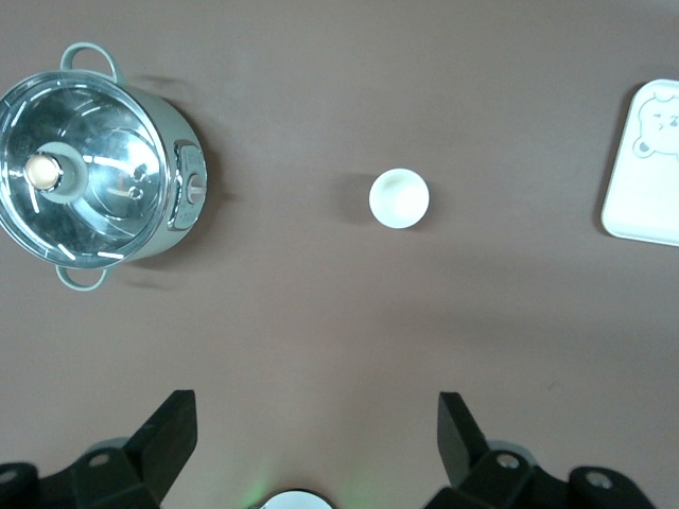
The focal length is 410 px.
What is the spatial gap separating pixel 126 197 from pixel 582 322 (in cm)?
70.8

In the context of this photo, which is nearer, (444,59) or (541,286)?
(444,59)

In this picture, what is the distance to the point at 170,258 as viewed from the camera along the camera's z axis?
25.93 inches

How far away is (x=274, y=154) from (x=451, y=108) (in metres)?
0.269

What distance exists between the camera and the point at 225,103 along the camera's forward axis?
61.2cm

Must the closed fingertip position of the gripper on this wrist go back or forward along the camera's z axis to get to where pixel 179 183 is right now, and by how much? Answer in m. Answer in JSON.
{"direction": "forward", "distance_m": 0.356}

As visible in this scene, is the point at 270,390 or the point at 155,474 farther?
the point at 270,390

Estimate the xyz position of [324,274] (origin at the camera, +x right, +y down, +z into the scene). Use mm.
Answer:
(-29, 24, 649)

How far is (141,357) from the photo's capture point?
691 millimetres

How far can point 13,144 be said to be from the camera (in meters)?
0.507

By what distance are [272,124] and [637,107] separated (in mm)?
522

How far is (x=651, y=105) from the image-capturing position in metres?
0.573

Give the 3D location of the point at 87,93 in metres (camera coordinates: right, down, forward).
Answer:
(-0.318, -0.206, 0.508)

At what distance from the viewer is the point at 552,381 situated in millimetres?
656

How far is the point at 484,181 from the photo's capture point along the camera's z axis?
2.002ft

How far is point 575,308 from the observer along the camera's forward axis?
0.634m

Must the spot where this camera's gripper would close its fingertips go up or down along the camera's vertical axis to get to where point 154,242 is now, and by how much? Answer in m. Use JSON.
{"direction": "up", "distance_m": 0.085}

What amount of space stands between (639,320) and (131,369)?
82.8cm

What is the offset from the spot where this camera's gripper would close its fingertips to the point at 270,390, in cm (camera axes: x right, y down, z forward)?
(-11.2, 15.9, 52.4)

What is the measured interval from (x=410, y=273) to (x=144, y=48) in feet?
1.710

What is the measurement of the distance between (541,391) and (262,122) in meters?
0.610

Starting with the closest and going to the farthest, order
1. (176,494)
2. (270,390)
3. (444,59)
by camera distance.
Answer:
(444,59)
(270,390)
(176,494)

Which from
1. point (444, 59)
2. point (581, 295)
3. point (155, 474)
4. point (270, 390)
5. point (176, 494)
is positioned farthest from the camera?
point (176, 494)

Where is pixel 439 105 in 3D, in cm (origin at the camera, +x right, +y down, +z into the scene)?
(14.1, -22.3, 59.5)

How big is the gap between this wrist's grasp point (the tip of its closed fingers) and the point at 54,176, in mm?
455

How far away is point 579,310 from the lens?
634mm
